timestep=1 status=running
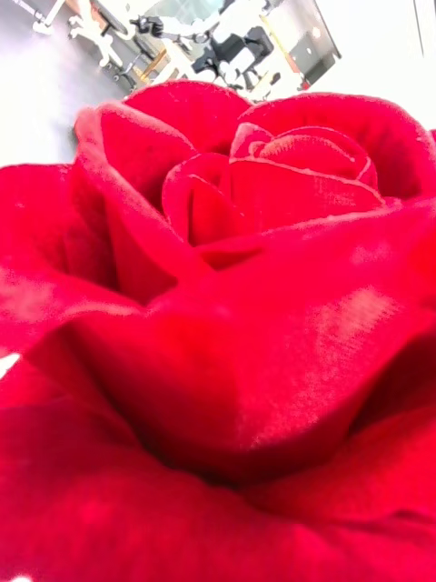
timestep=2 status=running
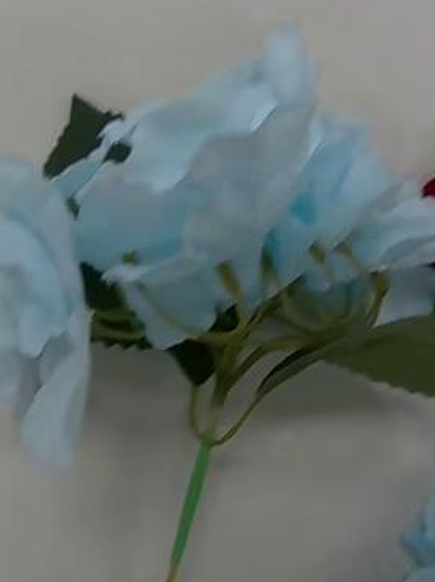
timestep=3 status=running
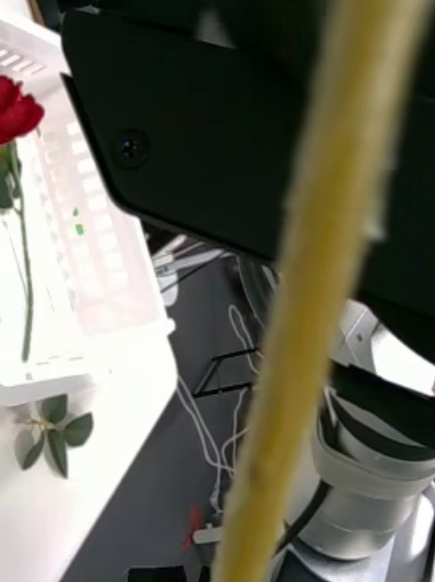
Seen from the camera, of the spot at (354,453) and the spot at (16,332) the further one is the spot at (16,332).
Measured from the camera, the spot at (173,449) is 2.8m away.
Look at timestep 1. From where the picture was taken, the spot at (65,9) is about 4.1m away.
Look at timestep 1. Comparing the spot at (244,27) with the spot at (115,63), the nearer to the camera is the spot at (244,27).
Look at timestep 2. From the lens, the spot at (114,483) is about 0.2m away.
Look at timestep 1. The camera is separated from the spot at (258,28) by 2.2m.
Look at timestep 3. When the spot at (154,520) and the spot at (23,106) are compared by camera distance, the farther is the spot at (154,520).
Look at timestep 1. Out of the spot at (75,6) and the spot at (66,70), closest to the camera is the spot at (66,70).
